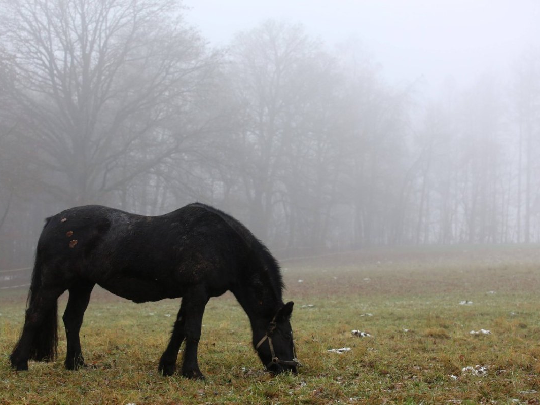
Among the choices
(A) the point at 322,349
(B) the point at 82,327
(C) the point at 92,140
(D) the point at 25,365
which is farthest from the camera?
(C) the point at 92,140

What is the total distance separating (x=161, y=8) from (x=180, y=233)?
92.8 ft

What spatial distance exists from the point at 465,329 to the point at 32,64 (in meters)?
27.9

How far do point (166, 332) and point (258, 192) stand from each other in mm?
34058

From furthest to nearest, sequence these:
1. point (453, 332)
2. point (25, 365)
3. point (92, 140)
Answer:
point (92, 140) > point (453, 332) > point (25, 365)

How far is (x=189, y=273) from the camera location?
281 inches

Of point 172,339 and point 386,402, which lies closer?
point 386,402

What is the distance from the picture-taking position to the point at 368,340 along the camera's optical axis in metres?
9.81

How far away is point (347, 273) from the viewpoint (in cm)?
3200

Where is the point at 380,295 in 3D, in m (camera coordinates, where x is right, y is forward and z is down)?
(4.06, 20.99, 3.44)

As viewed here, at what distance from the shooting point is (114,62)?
3214 cm

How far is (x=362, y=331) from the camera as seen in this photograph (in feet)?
36.2

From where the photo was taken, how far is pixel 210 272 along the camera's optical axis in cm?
717

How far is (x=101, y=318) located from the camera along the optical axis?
1567cm

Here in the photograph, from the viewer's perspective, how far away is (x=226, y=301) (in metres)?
20.8

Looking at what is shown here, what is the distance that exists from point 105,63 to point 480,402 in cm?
3072

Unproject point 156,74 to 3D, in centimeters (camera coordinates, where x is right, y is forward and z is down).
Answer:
(-662, 3293, -747)

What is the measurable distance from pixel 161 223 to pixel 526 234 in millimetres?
64673

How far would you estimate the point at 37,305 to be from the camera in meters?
7.55

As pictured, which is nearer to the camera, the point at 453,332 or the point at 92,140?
the point at 453,332

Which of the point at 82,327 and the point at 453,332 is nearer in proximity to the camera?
the point at 453,332

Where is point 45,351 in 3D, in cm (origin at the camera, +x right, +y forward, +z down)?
(-315, 790, 209)

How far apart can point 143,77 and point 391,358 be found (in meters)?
28.8
